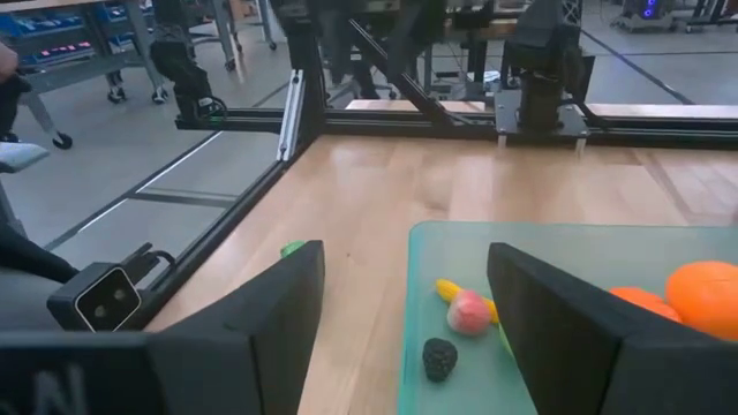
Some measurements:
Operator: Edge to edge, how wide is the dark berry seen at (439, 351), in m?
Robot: ~0.021 m
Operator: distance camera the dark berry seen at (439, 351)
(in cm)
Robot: ~24.8 cm
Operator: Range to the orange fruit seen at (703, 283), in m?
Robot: ~0.247 m
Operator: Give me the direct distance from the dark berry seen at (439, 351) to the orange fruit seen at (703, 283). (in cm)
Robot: ~18.2 cm
